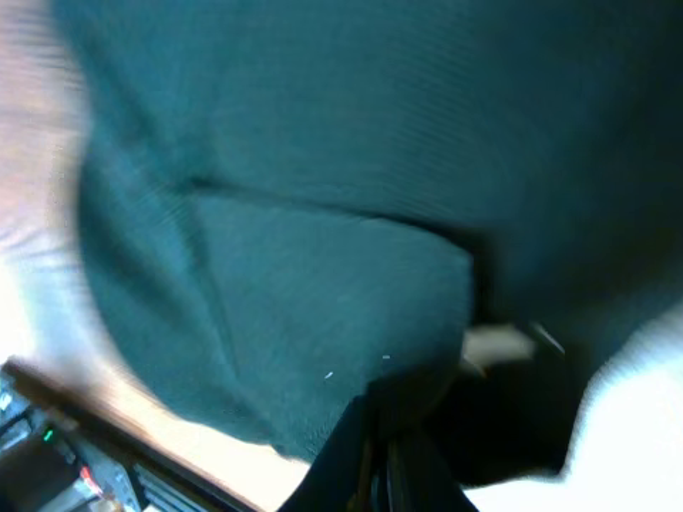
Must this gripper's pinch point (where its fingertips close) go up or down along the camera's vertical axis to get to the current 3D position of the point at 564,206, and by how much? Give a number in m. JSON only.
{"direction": "up", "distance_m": 0.050}

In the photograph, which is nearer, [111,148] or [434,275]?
[434,275]

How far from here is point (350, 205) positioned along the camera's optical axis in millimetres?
187

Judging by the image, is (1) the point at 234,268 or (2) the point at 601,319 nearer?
(2) the point at 601,319

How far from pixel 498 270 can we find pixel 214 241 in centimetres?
14.6

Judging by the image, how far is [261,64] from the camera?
18.1cm

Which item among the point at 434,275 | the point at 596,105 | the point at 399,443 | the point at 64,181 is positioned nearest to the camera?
the point at 399,443

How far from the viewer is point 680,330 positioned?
0.441 ft

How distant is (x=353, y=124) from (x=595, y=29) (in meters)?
0.084

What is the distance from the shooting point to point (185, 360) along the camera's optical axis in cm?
30.1

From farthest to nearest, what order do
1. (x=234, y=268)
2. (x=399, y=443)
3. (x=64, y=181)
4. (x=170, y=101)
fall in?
(x=64, y=181)
(x=234, y=268)
(x=170, y=101)
(x=399, y=443)

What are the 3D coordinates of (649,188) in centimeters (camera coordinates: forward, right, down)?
(12.3, 8.7, -1.9)

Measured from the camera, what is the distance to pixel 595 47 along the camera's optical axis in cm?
11.5

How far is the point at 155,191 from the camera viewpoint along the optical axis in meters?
0.252

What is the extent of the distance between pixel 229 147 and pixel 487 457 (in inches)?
6.83

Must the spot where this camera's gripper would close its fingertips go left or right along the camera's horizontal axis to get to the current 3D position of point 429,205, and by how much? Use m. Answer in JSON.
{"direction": "right", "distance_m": 0.024}

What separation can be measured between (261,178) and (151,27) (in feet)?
0.264

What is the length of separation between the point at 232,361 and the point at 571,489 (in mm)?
184

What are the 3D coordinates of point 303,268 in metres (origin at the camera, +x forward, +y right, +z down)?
(0.217, -0.017, 0.006)

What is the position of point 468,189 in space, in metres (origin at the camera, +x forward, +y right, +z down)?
(0.155, 0.044, -0.023)

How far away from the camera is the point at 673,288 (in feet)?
0.428

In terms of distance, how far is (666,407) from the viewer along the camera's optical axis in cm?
14.8

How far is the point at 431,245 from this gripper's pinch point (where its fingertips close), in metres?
0.090

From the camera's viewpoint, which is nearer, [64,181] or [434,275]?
[434,275]

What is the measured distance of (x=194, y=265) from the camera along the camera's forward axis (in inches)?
10.15

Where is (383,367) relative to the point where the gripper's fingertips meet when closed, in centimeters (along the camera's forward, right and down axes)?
(12.0, 1.2, 1.8)

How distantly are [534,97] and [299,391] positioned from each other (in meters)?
0.188
